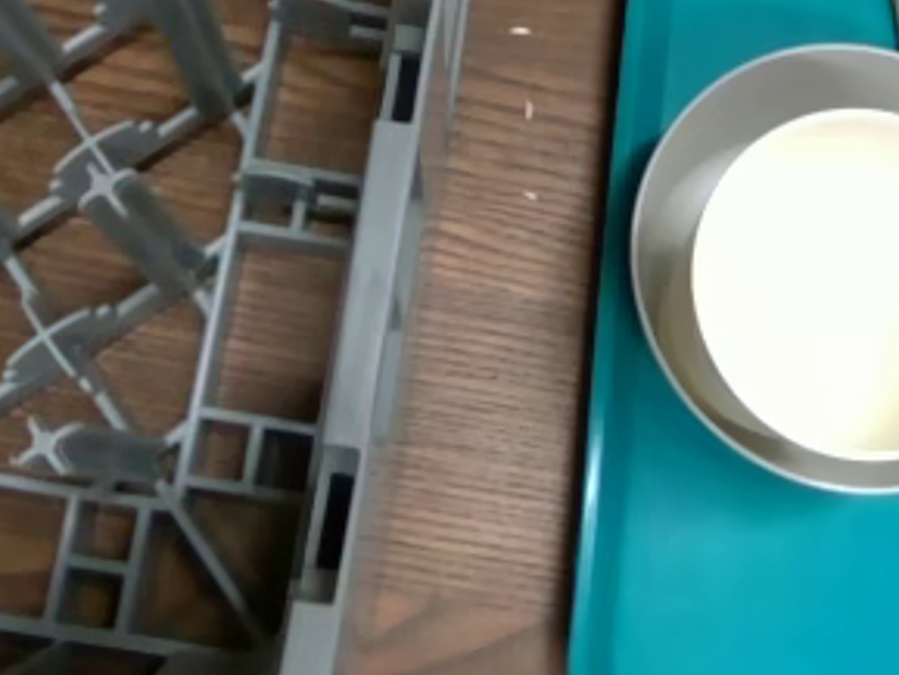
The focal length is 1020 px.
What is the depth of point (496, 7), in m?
0.322
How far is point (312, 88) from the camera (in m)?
0.308
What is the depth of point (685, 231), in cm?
25.3
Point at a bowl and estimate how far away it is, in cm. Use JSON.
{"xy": [838, 147], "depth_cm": 22.3}
